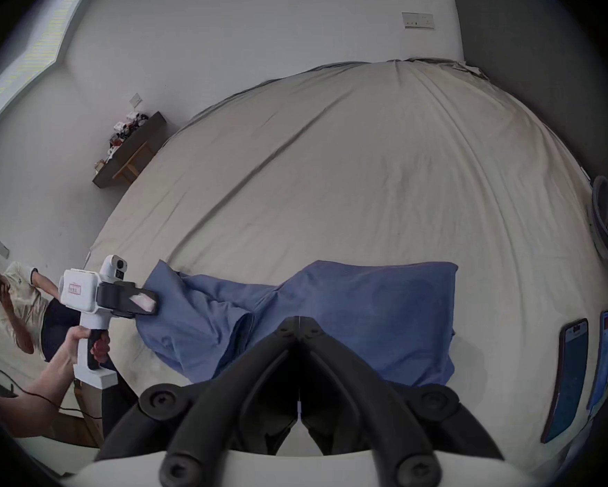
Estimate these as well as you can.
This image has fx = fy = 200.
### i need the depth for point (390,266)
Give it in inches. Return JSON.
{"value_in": 8.1}

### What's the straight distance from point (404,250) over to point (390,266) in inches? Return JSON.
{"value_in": 1.1}

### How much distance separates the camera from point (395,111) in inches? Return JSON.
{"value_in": 14.7}

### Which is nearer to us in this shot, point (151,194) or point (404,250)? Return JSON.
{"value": "point (404,250)"}

